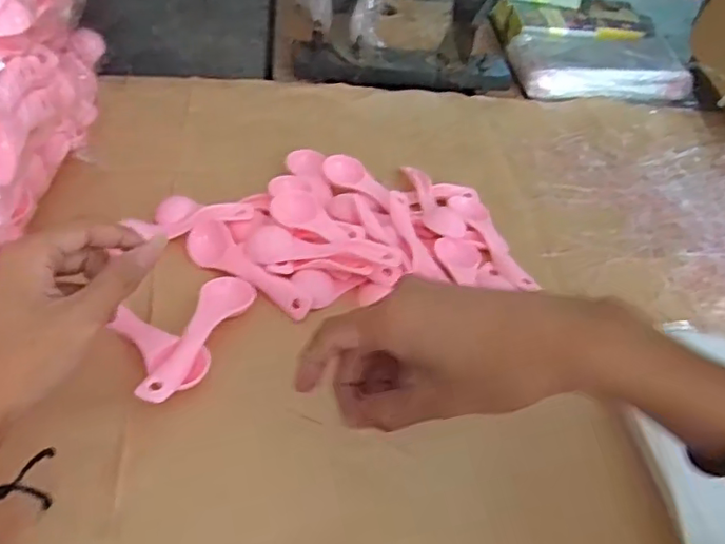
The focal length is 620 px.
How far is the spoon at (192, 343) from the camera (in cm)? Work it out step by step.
Opposite edges: (240, 278), (147, 401)
Real size across the line of sight: about 9.9 cm
Size in the image = sqrt((240 - 147)^2 + (401 - 278)^2) = 154 px
Depth = focal length * real size / size in the image = 620 * 9.9 / 154 = 39.9 cm
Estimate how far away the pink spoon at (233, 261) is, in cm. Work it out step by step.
Opposite edges: (192, 228), (299, 320)
Real size across the line of sight: about 10.0 cm
Size in the image = sqrt((299 - 192)^2 + (320 - 228)^2) = 141 px
Depth = focal length * real size / size in the image = 620 * 10.0 / 141 = 44.0 cm
